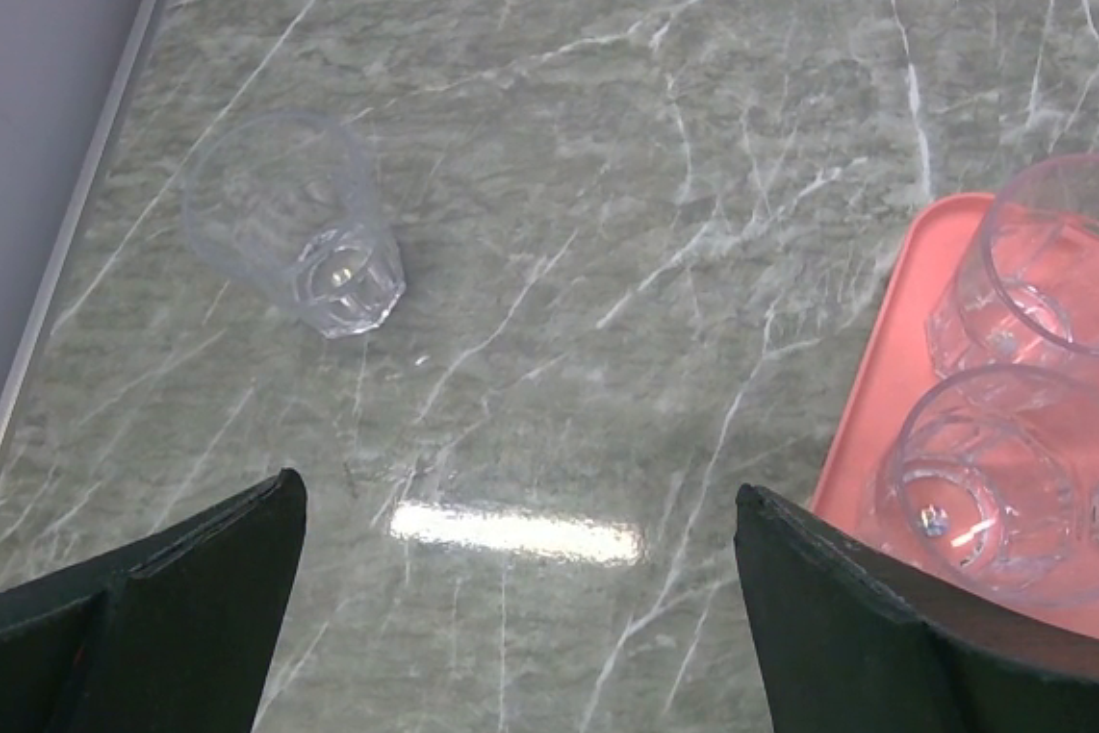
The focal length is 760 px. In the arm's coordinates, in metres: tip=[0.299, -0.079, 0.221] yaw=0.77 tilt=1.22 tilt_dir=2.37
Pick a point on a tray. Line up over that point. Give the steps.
Tray: pixel (894, 376)
Where the gripper would land: (575, 597)
Gap right in the image ≈ 0.153 m
Gap up in the image ≈ 0.101 m
Image right, in the arm's axes = (cos(yaw), sin(yaw)) = (cos(0.77), sin(0.77)) = (0.718, 0.696)
Image up, in the arm's axes = (-sin(yaw), cos(yaw)) = (-0.696, 0.718)
Move = gap right × image right + gap up × image up = 0.153 × (0.718, 0.696) + 0.101 × (-0.696, 0.718) = (0.040, 0.179) m
Goal = tip + move = (0.299, -0.079) + (0.040, 0.179) = (0.339, 0.100) m
Distance to move = √(0.040² + 0.179²) = 0.183 m
Lined up to begin with (within 0.02 m)? 0.183 ≥ 0.02, so no
